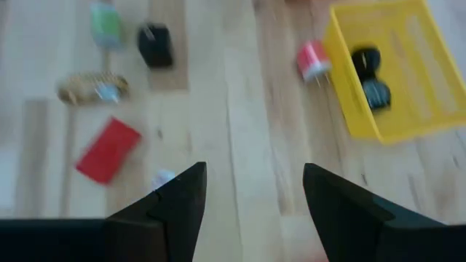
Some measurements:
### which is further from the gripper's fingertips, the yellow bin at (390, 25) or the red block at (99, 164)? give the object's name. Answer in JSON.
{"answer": "yellow bin"}

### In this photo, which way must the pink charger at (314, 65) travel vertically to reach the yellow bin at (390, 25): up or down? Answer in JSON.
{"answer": "up"}

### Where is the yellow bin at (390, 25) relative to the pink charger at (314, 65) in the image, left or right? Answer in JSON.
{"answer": "right"}

